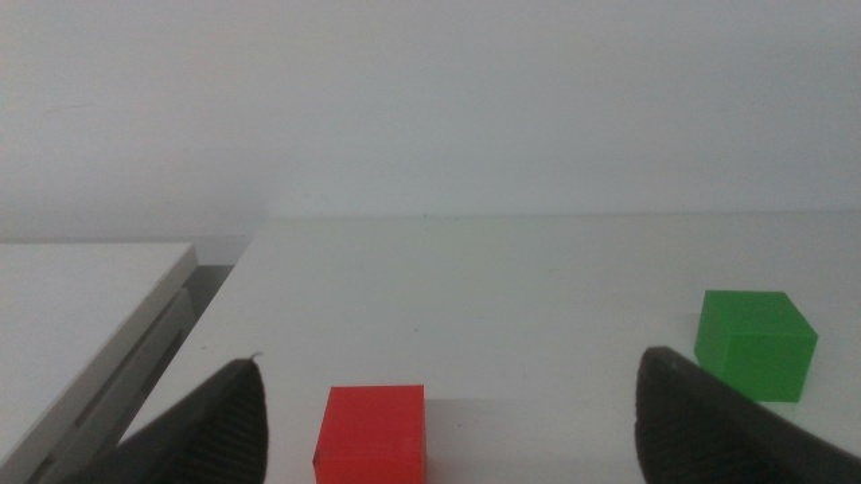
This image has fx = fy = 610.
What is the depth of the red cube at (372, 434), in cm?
27.3
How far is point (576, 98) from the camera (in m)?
0.596
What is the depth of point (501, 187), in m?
0.638
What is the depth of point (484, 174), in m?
0.631
